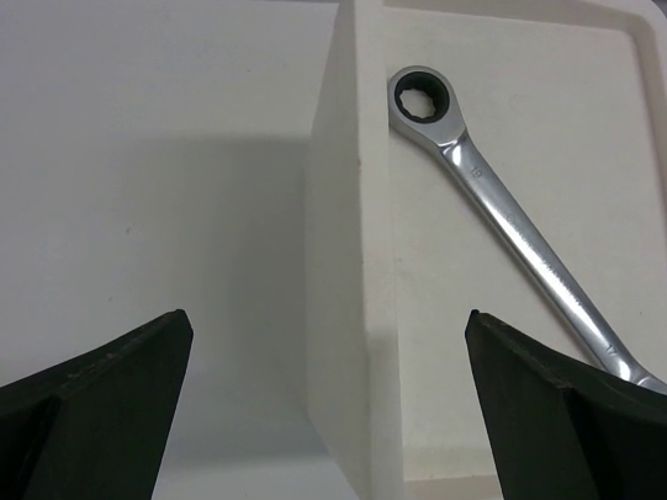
the depth at the wrench seen at (x=517, y=230)? I need it in cm. -> 23.9
Looking at this photo, would you say the surface at (x=349, y=205) is nearer to the camera than the surface at (x=167, y=62)? -> yep
Could you estimate how far the surface at (x=666, y=160) is from the camera? I need it in cm. -> 26.2
what depth is the surface at (x=536, y=398) at
I need it in cm. -> 9.3
Work out how far the surface at (x=311, y=58) is from the camera's viewpoint. I need it in cm. -> 52.2
So is the surface at (x=10, y=235) further from the camera than 30 centimetres, would you say? -> yep
